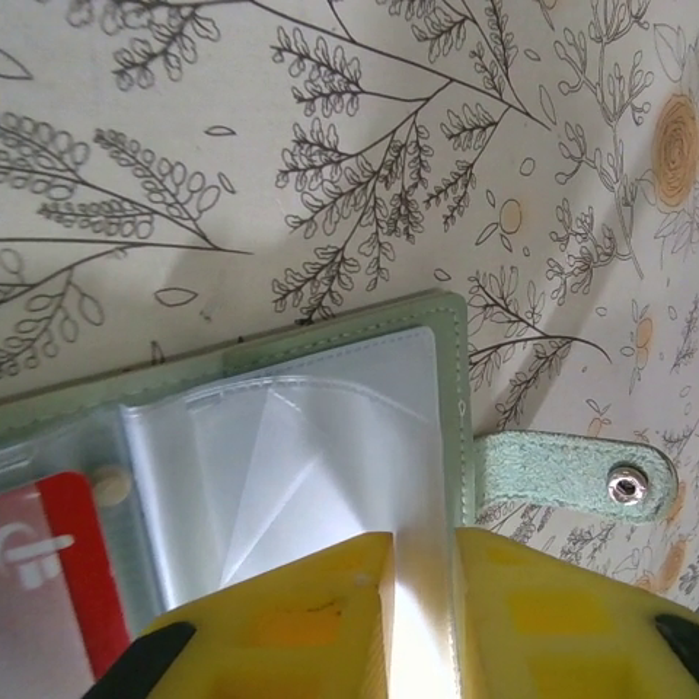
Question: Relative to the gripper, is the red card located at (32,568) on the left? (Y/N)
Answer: Y.

